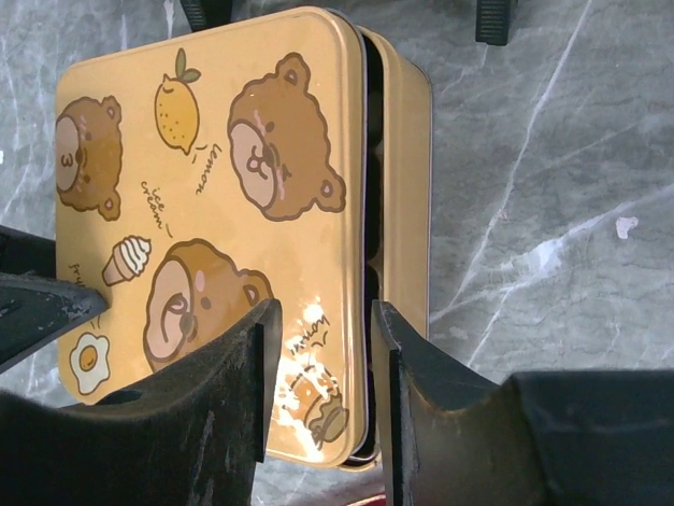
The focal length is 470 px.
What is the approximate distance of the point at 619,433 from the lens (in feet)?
0.105

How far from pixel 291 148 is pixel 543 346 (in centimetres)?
14.3

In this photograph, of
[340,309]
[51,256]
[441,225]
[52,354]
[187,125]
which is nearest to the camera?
[340,309]

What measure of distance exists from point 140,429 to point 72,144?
23.6cm

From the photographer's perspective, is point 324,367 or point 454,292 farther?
point 454,292

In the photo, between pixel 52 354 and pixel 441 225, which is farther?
pixel 52 354

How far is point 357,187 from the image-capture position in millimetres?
170

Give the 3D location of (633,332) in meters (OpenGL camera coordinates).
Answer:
(0.126, -0.034, -0.195)

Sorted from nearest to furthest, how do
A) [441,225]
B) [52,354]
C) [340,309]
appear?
[340,309], [441,225], [52,354]

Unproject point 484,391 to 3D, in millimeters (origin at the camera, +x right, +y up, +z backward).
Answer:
(24, -23, -76)

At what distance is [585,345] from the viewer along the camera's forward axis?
0.667 feet

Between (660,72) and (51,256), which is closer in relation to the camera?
(660,72)

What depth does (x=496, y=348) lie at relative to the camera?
22.1 centimetres

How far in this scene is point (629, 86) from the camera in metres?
0.184

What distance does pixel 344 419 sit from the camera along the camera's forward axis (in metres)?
0.182

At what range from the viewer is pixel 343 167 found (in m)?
0.169

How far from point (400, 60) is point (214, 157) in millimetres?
86

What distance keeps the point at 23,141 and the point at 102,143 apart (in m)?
0.185

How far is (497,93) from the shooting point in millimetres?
207

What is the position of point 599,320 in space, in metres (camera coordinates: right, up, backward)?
(0.114, -0.029, -0.200)

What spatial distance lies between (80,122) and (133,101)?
0.135ft

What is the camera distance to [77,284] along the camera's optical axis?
9.27 inches

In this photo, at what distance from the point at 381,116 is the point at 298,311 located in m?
0.082
